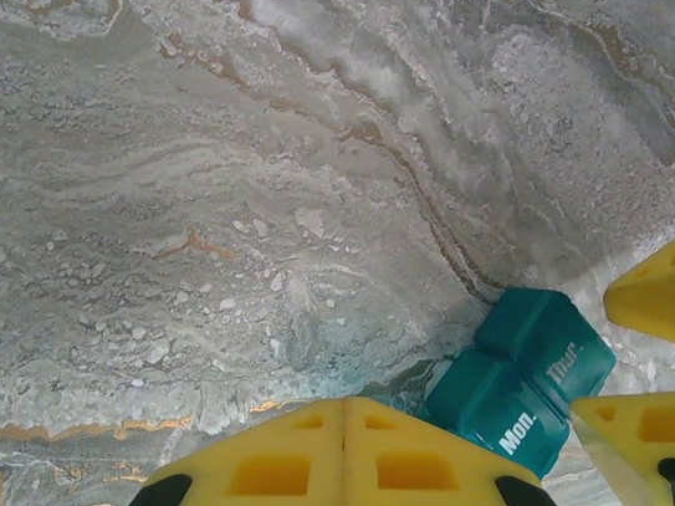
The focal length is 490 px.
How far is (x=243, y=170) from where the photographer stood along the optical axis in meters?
0.141

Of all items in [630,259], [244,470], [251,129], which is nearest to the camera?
[244,470]

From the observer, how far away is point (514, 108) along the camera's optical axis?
0.583 feet

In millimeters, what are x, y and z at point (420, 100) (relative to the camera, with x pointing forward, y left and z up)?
(163, -28, 51)

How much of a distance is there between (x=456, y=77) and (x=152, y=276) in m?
0.119

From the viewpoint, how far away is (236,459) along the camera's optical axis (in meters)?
0.068

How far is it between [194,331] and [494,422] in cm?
9.3

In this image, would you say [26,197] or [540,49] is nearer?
[26,197]

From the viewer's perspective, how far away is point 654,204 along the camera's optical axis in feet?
0.684

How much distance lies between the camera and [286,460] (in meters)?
0.069

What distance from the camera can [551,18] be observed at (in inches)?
7.23

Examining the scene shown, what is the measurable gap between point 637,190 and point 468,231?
8.9 centimetres

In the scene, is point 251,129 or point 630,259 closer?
point 251,129

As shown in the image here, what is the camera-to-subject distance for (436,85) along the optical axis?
165mm

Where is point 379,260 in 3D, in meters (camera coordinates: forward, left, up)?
(0.159, -0.014, -0.002)

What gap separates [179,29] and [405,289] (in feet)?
0.340

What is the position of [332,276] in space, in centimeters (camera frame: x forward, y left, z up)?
(15.2, 0.2, -0.7)

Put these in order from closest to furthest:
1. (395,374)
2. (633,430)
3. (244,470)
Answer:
(244,470)
(633,430)
(395,374)

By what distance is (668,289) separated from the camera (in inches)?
6.04

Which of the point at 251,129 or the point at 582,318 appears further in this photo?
the point at 582,318

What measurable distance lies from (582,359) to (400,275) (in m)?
0.067

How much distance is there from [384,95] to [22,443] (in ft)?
0.464

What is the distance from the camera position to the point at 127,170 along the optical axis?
129mm
